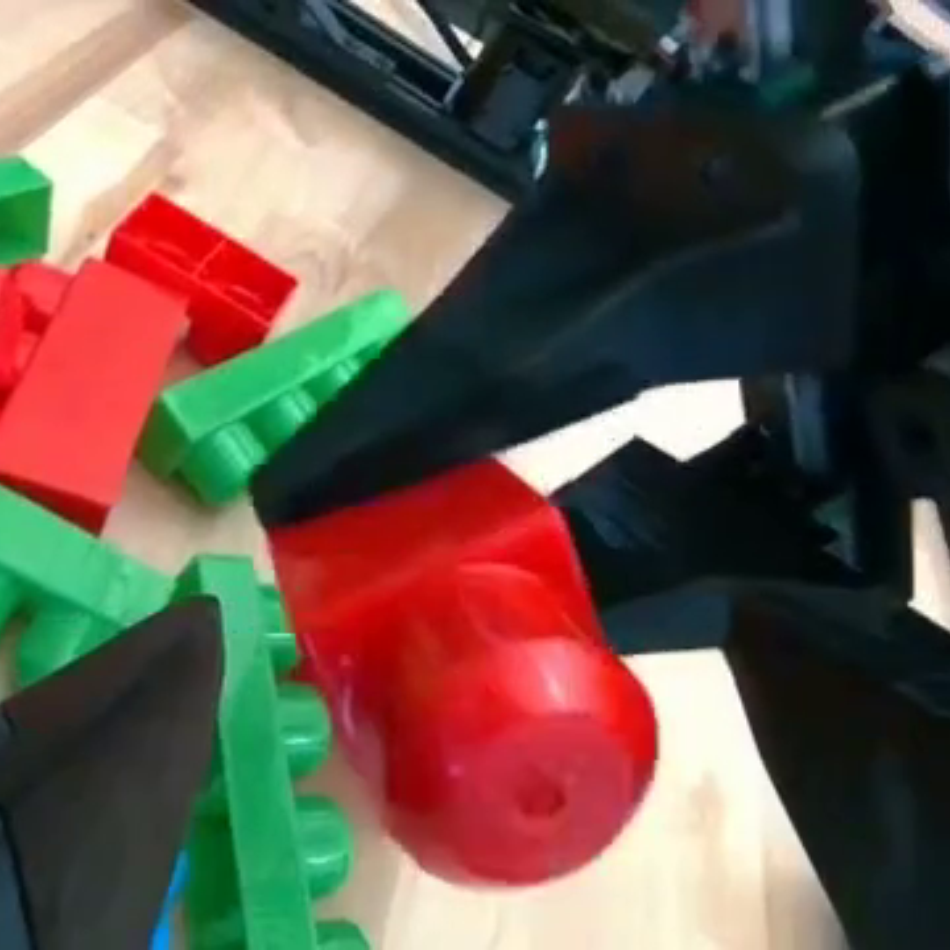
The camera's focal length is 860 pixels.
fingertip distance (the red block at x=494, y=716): 2 centimetres
